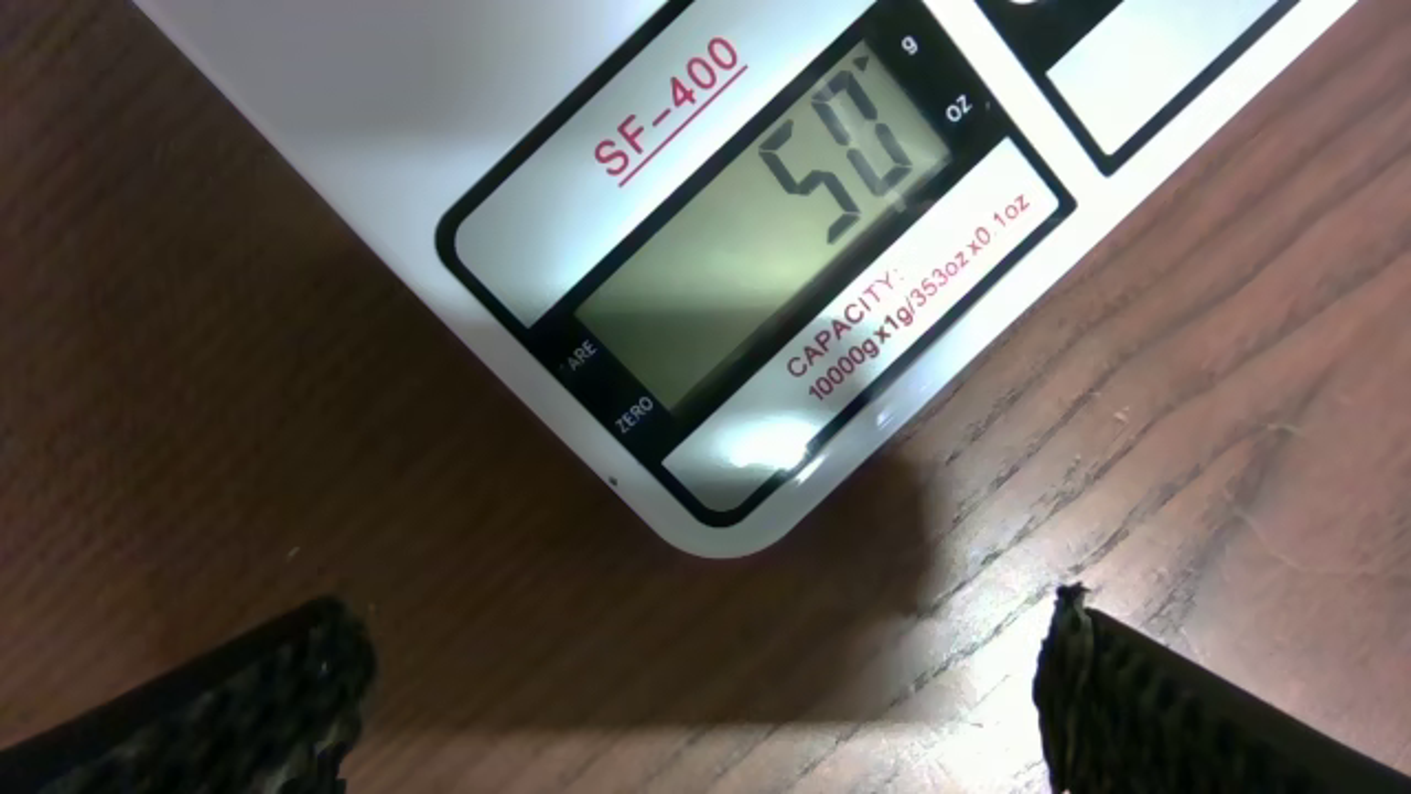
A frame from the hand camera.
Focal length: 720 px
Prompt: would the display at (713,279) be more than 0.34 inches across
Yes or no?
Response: yes

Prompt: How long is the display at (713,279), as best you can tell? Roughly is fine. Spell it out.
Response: two inches

